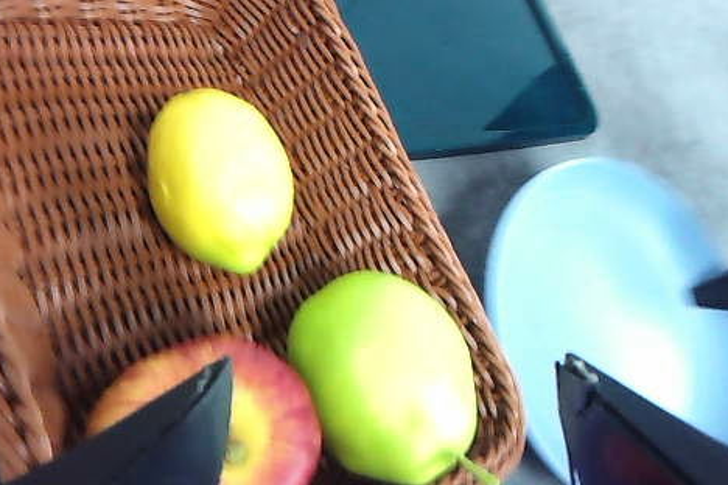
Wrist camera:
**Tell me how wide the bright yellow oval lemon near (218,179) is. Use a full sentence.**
The width of the bright yellow oval lemon near (218,179) is 5.7 cm.

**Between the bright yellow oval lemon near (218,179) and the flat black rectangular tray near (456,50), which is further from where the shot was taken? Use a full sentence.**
When the flat black rectangular tray near (456,50) and the bright yellow oval lemon near (218,179) are compared by camera distance, the farther is the flat black rectangular tray.

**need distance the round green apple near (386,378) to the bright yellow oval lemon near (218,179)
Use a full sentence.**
The round green apple near (386,378) and the bright yellow oval lemon near (218,179) are 10.0 cm apart.

